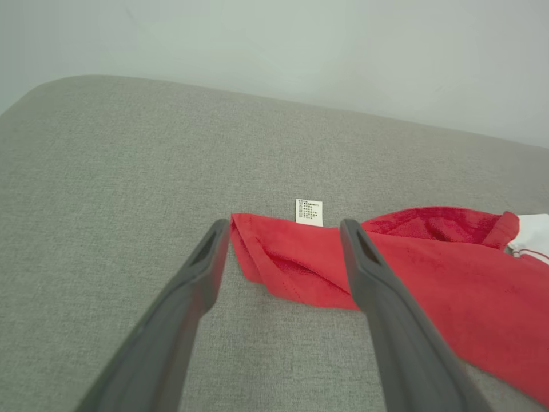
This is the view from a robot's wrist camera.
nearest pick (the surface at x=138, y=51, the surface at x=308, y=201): the surface at x=308, y=201
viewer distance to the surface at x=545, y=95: 519mm
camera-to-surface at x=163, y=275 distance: 201mm
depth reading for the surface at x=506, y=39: 447mm
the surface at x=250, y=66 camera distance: 496mm
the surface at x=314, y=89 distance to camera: 528mm
